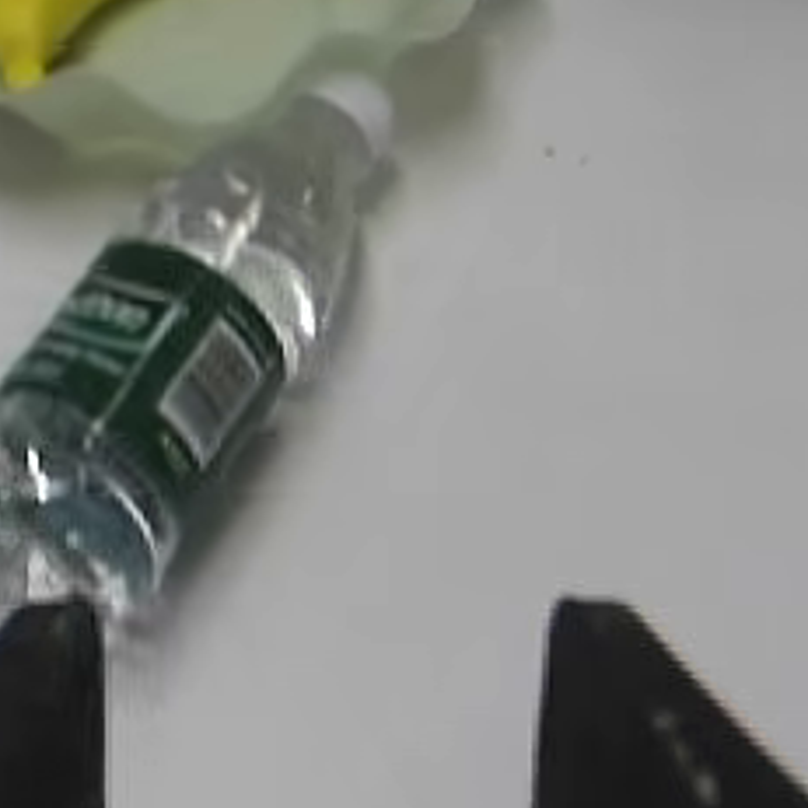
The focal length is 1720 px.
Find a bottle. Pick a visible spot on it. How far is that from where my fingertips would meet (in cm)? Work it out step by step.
Where the fingertips would meet: pixel (317, 766), depth: about 12.0 cm
Bottle: pixel (71, 484), depth: about 37.9 cm
Ahead = object depth - fingertip depth = 37.9 - 12.0 = 25.9 cm
Right of the fingertips: about -4.8 cm
Down from the fingertips: about 1.4 cm
Distance = sqrt(ahead^2 + right^2 + down^2) = sqrt(25.9^2 + (-4.8)^2 + 1.4^2) = 26.4 cm
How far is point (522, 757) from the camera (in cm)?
38.7
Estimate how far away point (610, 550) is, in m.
0.422
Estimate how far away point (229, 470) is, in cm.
41.7
